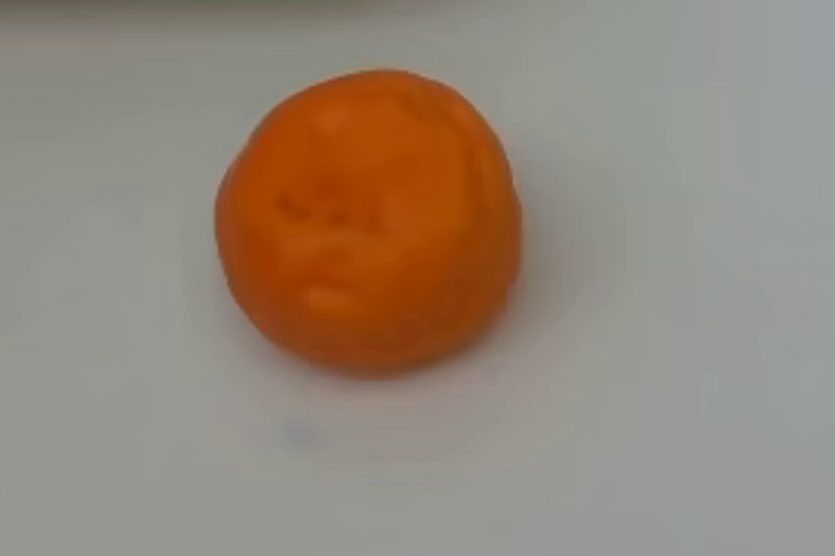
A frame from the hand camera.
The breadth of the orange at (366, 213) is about 2.8 in.
